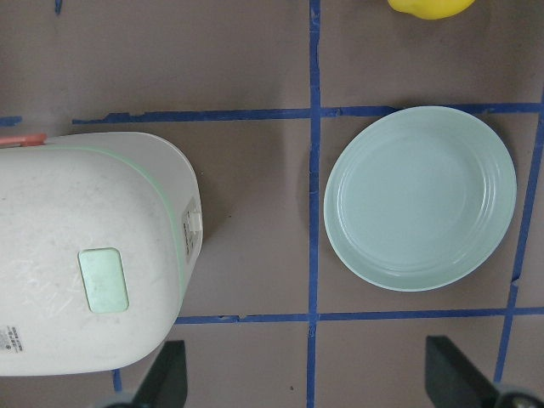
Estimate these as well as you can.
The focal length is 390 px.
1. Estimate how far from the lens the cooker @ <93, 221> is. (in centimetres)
24.1 cm
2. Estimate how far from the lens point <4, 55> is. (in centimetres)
38.3 cm
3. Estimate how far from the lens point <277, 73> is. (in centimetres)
39.1 cm
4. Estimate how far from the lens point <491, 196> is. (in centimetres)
41.7 cm
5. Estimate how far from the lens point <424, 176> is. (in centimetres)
41.5 cm
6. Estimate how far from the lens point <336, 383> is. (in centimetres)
49.8 cm
